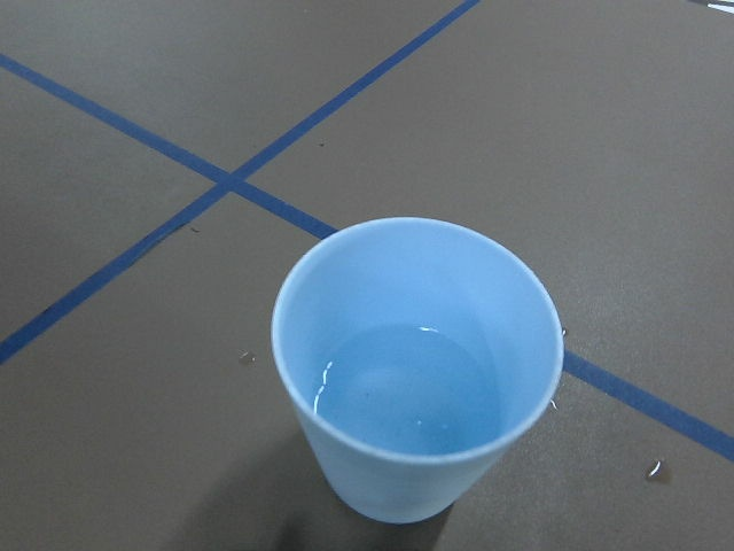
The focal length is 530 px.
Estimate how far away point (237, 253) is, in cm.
26.4
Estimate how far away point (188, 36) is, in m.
0.404
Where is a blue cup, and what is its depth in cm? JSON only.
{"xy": [419, 341], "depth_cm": 20.0}
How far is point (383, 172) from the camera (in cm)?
30.5
